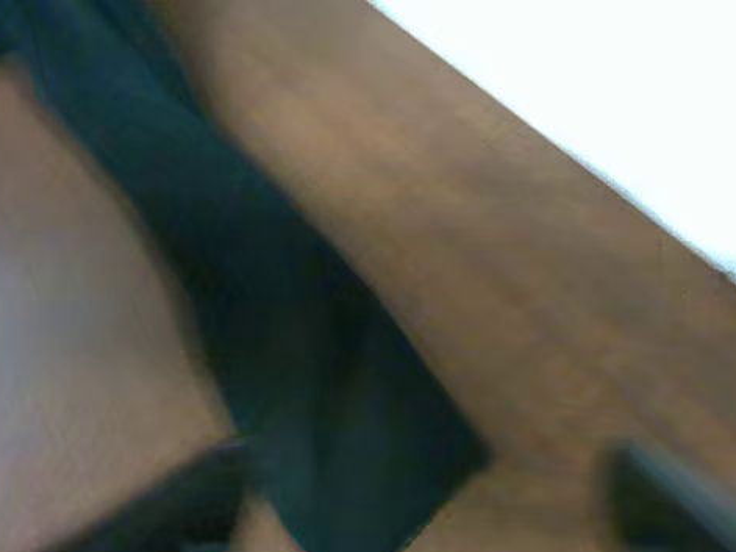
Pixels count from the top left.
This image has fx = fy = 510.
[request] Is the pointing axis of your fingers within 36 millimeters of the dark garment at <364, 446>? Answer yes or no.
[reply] no
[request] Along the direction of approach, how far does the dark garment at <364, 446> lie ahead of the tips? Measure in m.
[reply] 0.086 meters
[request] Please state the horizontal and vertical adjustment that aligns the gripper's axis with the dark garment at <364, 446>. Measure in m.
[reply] 0.025 meters left, then 0.075 meters down
